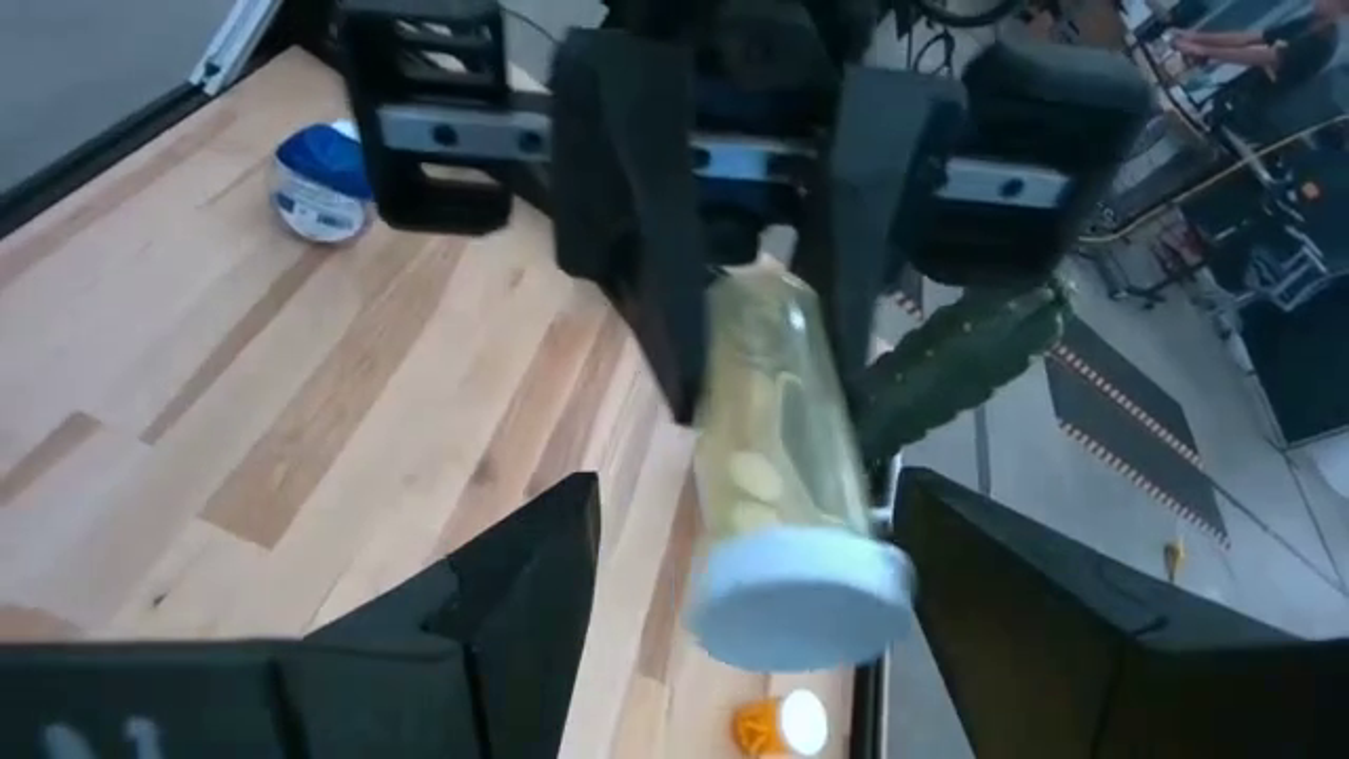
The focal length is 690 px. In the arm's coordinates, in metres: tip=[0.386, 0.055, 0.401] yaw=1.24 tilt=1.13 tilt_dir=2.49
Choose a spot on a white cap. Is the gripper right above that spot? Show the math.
White cap: pixel (804, 589)
Going straight down, the gripper lands at: (749, 502)
Offset right in the image ≈ -0.009 m (as if seen from straight overhead; perspective puts the point's pixel right of the landing spot)
Offset up in the image ≈ -0.022 m
Image right, in the arm's axes = (cos(yaw), sin(yaw)) = (cos(1.24), sin(1.24)) = (0.325, 0.946)
Image up, in the arm's axes = (-sin(yaw), cos(yaw)) = (-0.946, 0.325)
Move = offset right × image right + offset up × image up = -0.009 × (0.325, 0.946) + (-0.022) × (-0.946, 0.325) = (0.018, -0.016) m
Target = tip + move = (0.386, 0.055) + (0.018, -0.016) = (0.404, 0.039) m
Distance to move = √(0.018² + (-0.016)²) = 0.024 m
Lined up (within 0.02 m)? 0.024 ≥ 0.02, so no
